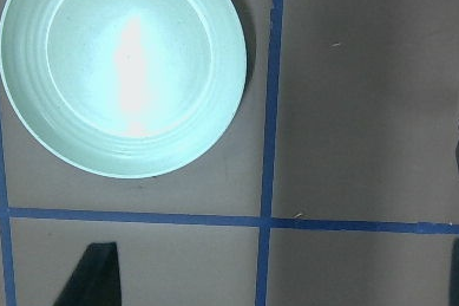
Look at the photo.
The gripper's remaining advance to be level with the plate @ x=123, y=45 is 30 centimetres.
In the tool frame, the up-or-down offset from the tool line to the plate @ x=123, y=45 is 4 centimetres up.
The lateral offset of the plate @ x=123, y=45 from the gripper fingertips is 12 centimetres left.
